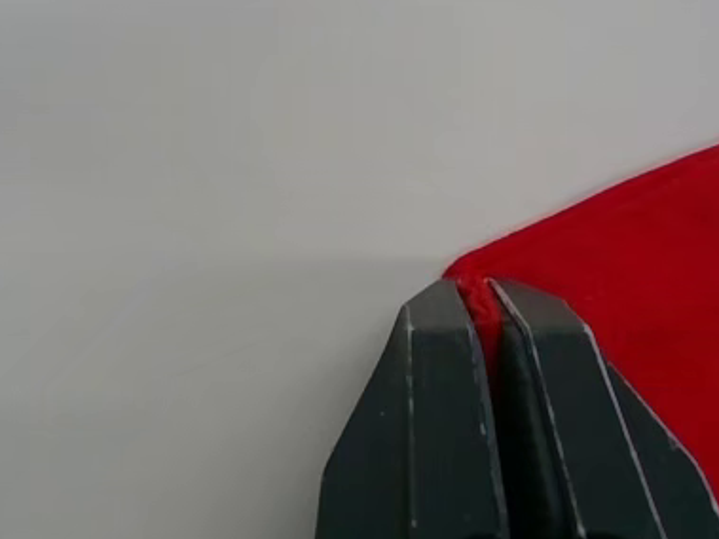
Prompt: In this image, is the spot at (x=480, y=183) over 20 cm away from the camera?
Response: No.

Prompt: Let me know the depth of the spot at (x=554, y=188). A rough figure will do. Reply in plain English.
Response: About 11 cm.

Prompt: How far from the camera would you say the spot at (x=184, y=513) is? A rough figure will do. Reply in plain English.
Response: It's about 9 cm away.

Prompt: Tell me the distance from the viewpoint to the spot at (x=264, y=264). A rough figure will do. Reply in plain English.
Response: The depth is 10 cm.

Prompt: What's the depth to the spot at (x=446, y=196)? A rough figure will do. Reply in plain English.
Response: It's 11 cm away.

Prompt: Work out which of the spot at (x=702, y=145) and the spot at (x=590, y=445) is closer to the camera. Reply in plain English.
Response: The spot at (x=590, y=445) sits closer.

